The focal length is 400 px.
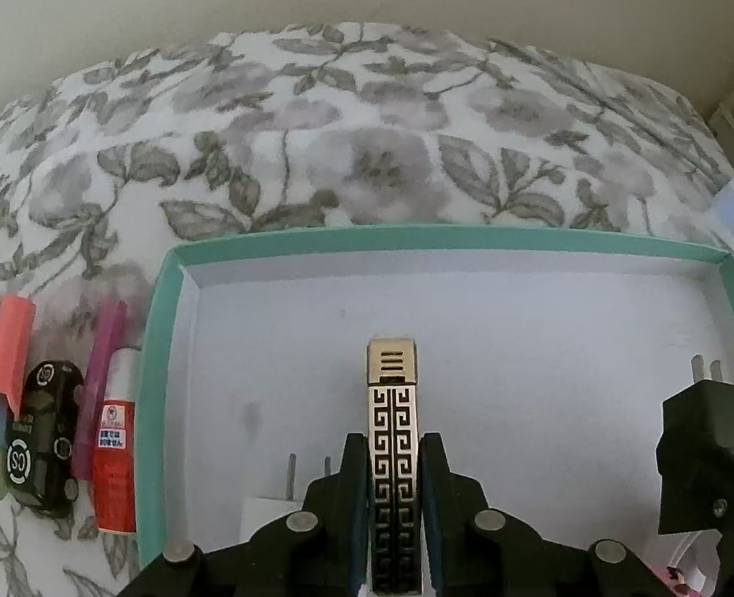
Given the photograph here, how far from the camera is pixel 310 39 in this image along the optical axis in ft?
0.923

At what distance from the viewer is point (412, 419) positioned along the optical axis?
0.369 ft

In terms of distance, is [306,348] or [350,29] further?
[350,29]

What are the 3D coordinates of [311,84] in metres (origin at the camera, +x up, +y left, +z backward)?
(0.149, 0.040, -0.247)

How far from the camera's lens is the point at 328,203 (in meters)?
0.197

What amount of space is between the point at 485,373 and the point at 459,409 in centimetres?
1.9

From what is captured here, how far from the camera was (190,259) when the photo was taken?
0.503ft

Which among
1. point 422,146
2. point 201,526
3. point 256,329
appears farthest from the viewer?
point 422,146

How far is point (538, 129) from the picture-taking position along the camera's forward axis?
234mm

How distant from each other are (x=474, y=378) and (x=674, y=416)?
81 mm

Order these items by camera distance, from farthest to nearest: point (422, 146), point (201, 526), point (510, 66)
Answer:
1. point (510, 66)
2. point (422, 146)
3. point (201, 526)

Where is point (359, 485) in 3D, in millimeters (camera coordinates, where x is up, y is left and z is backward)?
(-48, 2, -95)

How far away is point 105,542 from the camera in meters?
0.120

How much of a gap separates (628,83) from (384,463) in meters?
0.407

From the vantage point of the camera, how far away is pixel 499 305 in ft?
0.555

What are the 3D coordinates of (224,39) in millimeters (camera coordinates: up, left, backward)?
(237, 130, -289)

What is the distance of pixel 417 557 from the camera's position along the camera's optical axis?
96 millimetres

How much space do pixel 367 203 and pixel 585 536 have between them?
0.603 feet

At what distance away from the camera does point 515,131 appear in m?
0.230

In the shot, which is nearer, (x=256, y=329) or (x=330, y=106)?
(x=256, y=329)

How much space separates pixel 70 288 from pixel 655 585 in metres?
0.262

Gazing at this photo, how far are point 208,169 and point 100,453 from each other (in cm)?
15.6

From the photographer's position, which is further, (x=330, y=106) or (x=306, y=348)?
(x=330, y=106)
